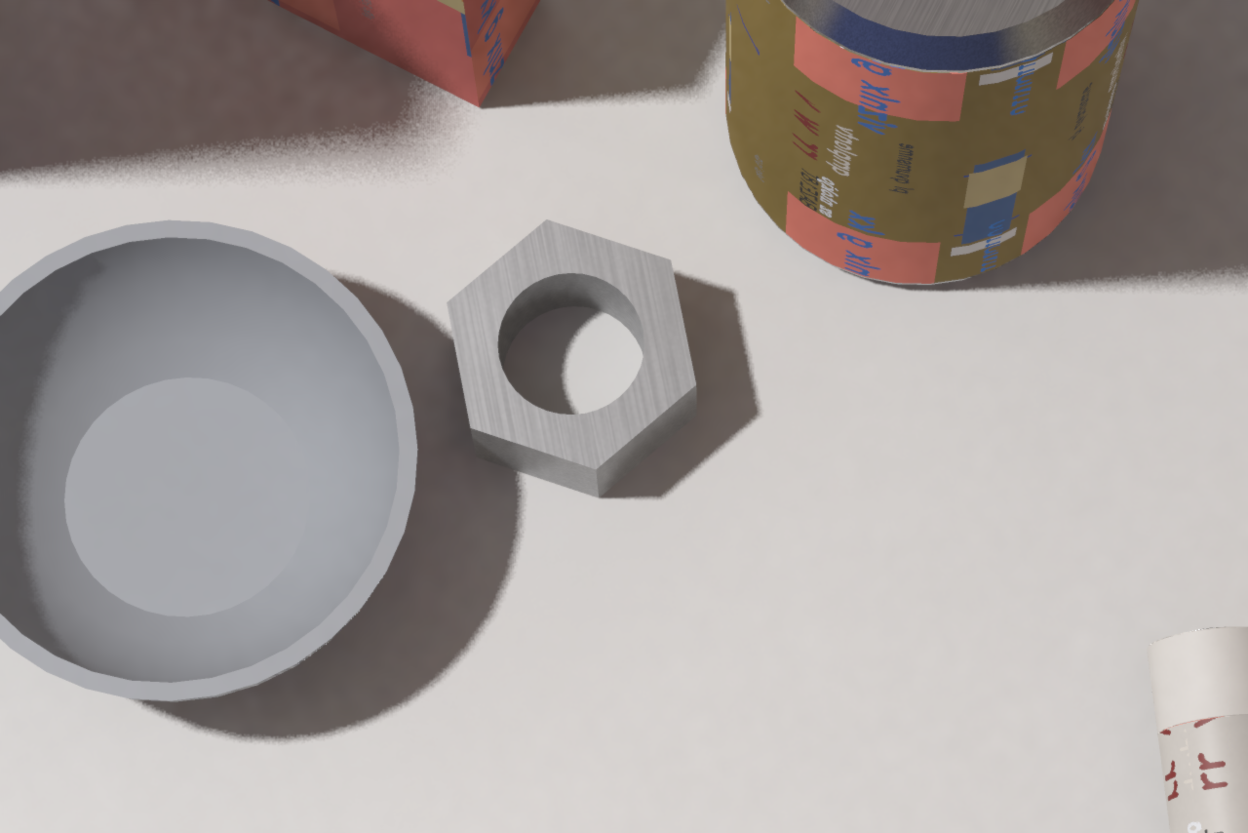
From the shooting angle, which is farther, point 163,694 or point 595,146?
point 595,146

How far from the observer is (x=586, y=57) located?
0.846 metres

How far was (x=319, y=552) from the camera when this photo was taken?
81.7 cm

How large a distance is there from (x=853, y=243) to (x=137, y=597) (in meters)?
0.135

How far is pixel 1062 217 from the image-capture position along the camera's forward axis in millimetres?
829

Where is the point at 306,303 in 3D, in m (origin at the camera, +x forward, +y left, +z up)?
(0.812, 0.053, 0.019)

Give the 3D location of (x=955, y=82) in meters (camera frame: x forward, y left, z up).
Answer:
(0.725, -0.050, 0.050)

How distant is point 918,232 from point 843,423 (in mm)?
44

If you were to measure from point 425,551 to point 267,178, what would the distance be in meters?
0.072

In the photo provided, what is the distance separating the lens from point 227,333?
82.4cm

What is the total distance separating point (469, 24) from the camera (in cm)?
80.3

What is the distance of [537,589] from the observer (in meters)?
0.822

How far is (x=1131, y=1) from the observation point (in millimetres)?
740

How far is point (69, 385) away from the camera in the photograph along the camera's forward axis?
82.3 cm

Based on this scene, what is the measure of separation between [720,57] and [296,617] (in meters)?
0.125
